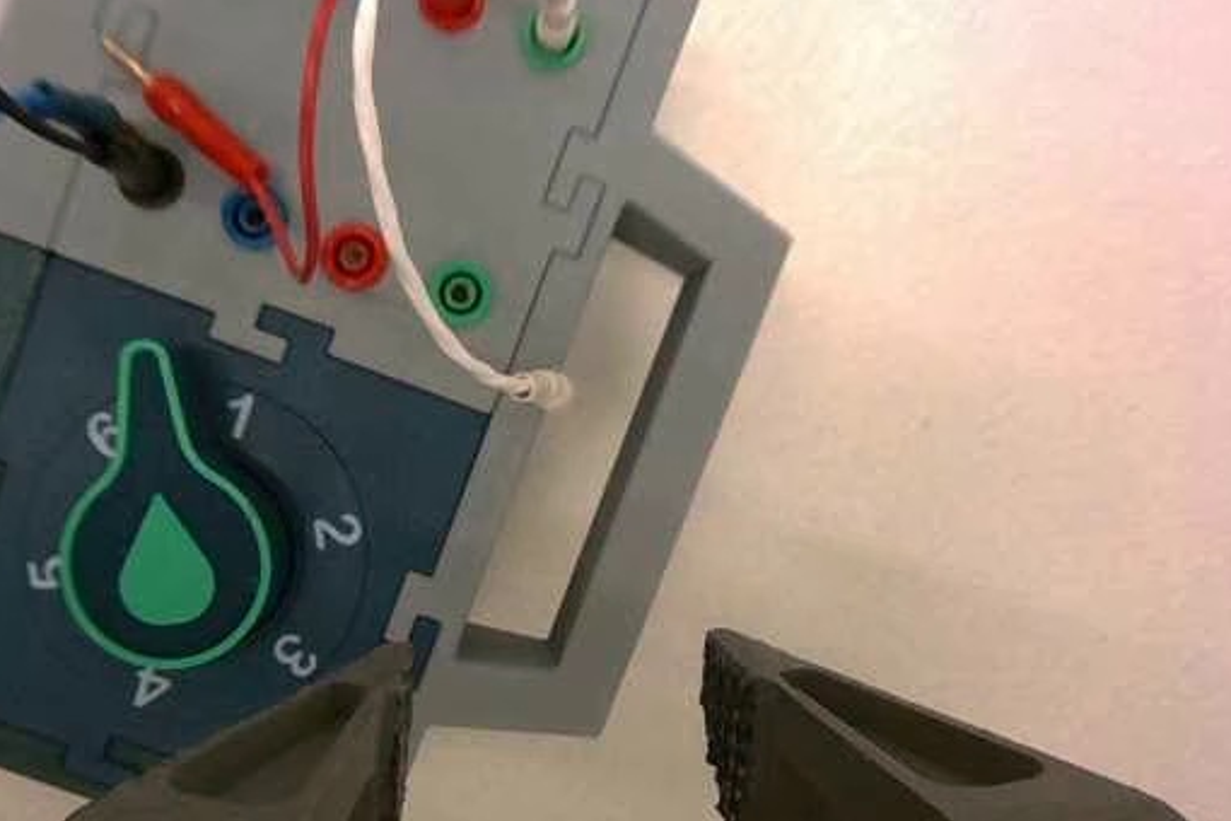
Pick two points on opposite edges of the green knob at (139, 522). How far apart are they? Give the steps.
Actual span: about 3.7 cm
Opposite edges: (60, 570), (224, 471)
Apparent span = sqrt((224 - 60)^2 + (570 - 471)^2) = 192 px
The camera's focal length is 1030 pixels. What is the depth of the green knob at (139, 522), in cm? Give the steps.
Depth = focal length * actual span / apparent span = 1030 * 3.7 / 192 = 19.8 cm
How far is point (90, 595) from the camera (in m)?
0.199
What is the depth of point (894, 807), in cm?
8.7
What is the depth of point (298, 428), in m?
0.218
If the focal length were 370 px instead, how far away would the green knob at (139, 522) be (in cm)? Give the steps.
Depth = focal length * actual span / apparent span = 370 * 3.7 / 192 = 7.1 cm
